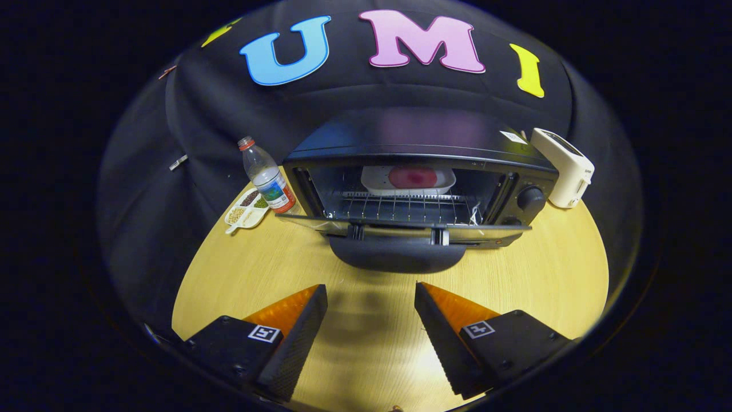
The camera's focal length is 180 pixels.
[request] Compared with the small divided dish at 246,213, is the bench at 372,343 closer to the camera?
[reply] yes
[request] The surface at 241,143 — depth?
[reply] about 27.3 cm
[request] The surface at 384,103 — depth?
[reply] about 52.1 cm
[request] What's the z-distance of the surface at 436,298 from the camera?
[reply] about 11.1 cm
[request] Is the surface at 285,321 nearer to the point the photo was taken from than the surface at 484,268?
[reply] yes
